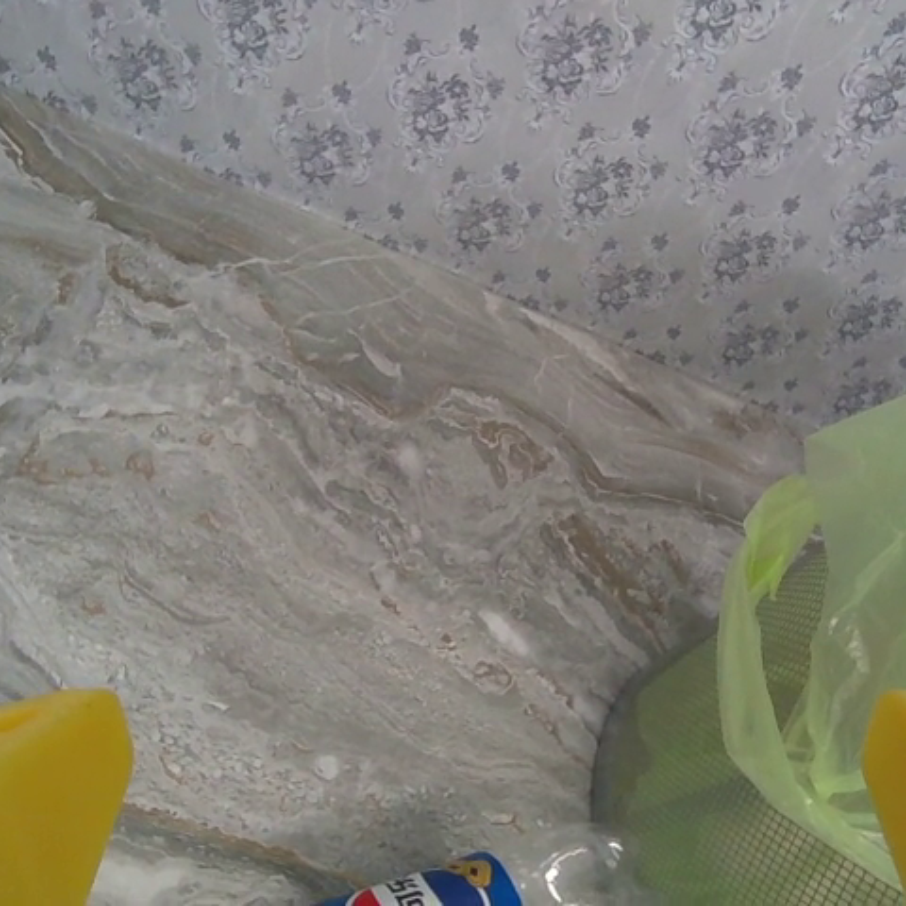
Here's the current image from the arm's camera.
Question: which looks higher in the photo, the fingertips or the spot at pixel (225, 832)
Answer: In the photo, the fingertips appear higher than the spot at pixel (225, 832).

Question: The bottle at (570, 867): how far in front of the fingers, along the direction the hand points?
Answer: About 155 millimeters.

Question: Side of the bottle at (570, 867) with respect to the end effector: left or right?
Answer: Right, that's it.

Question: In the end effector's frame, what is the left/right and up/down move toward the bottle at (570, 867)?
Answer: Move the gripper 36 millimeters to the right and 246 millimeters down.

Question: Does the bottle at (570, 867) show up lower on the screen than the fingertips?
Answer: Yes.

